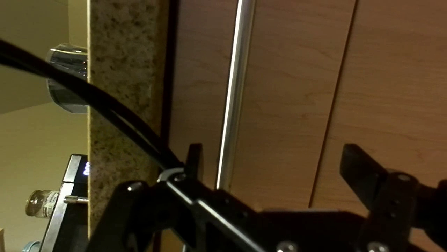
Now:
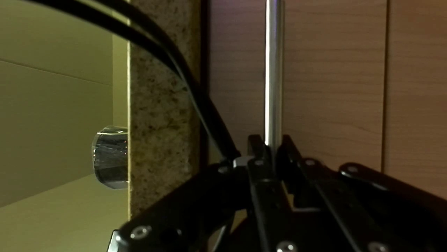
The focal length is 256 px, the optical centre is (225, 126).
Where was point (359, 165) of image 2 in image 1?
on the gripper
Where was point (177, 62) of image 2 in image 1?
out of view
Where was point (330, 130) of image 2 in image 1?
[296, 52]
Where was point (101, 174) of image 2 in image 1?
[56, 95]
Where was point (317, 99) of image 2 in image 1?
[289, 19]
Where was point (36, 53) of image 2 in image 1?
out of view
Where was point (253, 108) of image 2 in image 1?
[224, 20]
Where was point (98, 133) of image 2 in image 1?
[52, 50]
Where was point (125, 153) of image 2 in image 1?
[83, 75]
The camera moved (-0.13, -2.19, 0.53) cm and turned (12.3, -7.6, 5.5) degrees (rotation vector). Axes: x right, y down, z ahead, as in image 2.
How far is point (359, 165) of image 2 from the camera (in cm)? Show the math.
Same point in image 1: it moves with the camera, so can't triangulate
Estimated depth ≈ 12.3 cm
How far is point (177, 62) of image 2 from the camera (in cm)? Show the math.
Same point in image 1: out of view, so can't triangulate
Estimated depth ≈ 14.8 cm
